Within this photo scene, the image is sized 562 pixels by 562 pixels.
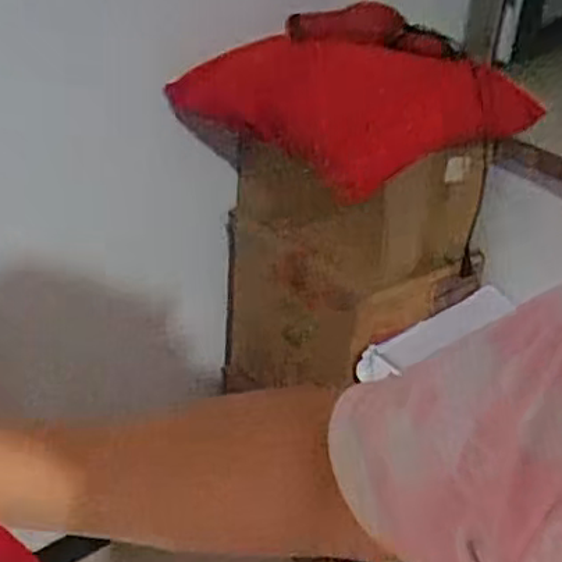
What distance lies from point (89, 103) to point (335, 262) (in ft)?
1.40

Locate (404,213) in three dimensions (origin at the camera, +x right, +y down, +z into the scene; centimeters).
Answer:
(19.3, -10.5, 125.1)

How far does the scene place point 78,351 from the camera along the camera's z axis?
1395mm

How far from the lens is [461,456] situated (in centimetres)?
34.8

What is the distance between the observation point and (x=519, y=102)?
1.29 metres

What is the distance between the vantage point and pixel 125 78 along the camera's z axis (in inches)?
41.13

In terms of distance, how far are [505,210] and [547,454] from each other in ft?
3.41

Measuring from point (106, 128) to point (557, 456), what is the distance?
94.2 centimetres

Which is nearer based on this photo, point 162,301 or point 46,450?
point 46,450

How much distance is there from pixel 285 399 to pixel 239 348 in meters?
0.99

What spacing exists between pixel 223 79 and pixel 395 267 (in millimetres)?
394

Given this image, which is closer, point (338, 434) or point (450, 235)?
point (338, 434)

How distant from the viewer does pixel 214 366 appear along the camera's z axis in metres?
1.52

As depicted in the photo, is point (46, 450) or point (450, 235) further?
point (450, 235)

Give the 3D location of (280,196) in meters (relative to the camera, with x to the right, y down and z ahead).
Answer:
(-0.001, -0.135, 1.288)

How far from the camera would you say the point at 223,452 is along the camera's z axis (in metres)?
0.45

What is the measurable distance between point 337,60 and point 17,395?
78.6 cm

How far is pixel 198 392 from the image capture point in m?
1.55

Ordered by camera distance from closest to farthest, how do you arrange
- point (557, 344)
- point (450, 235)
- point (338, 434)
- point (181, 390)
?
point (557, 344)
point (338, 434)
point (450, 235)
point (181, 390)

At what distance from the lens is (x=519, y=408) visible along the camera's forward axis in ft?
1.07

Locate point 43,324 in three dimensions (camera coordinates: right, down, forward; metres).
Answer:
(-0.399, 0.074, 1.334)

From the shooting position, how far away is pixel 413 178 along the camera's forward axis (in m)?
1.22

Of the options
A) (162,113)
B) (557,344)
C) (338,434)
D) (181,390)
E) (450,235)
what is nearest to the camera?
(557,344)
